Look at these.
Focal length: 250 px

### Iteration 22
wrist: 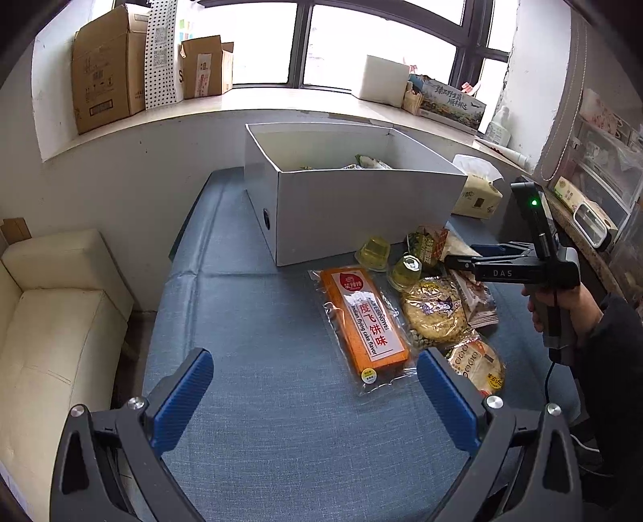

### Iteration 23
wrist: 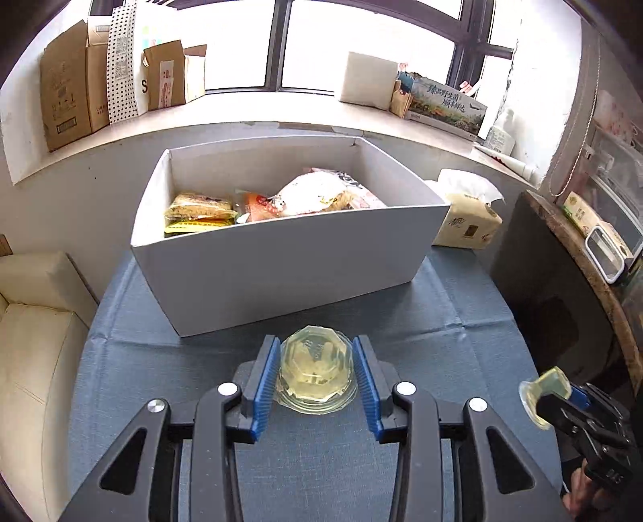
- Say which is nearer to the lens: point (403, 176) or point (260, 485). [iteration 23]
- point (260, 485)
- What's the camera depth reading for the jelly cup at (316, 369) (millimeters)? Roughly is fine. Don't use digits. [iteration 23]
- one hundred eleven millimetres
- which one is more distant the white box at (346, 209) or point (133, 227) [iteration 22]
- point (133, 227)
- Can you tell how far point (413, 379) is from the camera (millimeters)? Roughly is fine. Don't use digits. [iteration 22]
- two hundred fifteen millimetres
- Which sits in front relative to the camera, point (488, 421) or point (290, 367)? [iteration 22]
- point (488, 421)
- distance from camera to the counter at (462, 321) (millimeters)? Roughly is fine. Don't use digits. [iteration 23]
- two hundred seventy-six millimetres
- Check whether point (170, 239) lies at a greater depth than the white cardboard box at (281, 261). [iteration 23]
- no
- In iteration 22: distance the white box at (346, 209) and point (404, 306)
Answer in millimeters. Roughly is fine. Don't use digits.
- one hundred twenty-six millimetres
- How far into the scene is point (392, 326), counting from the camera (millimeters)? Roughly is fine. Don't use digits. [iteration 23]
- two hundred sixty-two millimetres
